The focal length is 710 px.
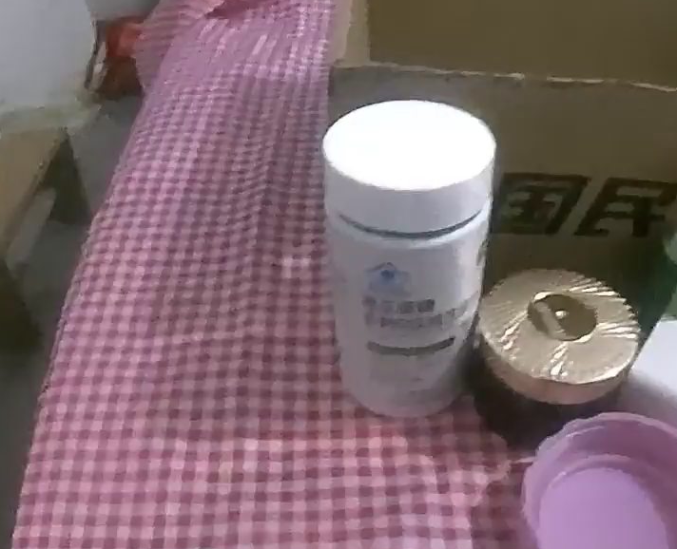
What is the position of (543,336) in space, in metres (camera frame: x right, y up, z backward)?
(0.067, -0.020, -0.226)

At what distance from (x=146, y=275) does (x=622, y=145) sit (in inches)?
8.28

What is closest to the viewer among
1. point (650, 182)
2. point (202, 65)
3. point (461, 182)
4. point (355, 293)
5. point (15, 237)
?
point (461, 182)

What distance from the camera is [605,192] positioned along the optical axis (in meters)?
0.251

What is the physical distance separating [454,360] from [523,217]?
0.064 metres

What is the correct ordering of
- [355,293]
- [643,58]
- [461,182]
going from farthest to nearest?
[643,58], [355,293], [461,182]

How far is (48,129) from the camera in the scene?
99.0cm

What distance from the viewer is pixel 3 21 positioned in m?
1.287

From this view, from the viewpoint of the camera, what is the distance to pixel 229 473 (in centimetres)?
24.1

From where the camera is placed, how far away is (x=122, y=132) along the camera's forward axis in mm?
1287

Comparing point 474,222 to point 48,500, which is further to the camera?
point 48,500

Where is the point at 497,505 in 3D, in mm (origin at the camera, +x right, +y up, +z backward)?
(52, -76, -222)

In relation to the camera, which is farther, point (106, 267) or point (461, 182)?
point (106, 267)

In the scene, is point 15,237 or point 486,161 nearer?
point 486,161

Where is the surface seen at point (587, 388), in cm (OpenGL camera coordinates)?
(7.9, -3.5, -21.5)

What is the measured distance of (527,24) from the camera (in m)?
0.408

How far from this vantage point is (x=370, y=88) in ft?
0.753

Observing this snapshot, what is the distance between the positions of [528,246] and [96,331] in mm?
184

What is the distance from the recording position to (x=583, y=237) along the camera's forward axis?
26.6 centimetres

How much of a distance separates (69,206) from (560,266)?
928mm

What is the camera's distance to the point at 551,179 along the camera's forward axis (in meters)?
0.247

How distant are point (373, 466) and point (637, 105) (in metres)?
0.154

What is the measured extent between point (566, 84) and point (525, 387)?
10.1 cm
